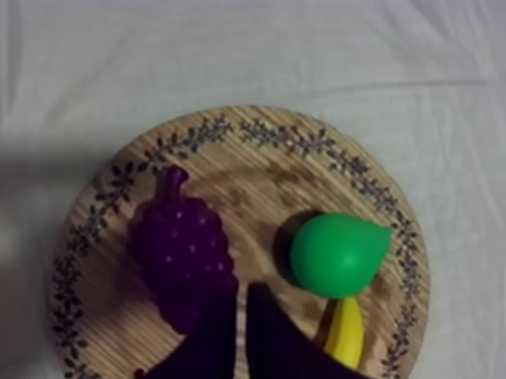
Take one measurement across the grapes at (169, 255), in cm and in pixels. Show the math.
Real size ≈ 6.8 cm
Edge pixels: (139, 271), (221, 228)
Size in pixels = √((221 - 139)² + (271 - 228)²) = 93 px
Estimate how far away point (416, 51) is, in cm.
38.6
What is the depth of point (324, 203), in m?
0.351
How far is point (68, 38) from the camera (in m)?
0.322
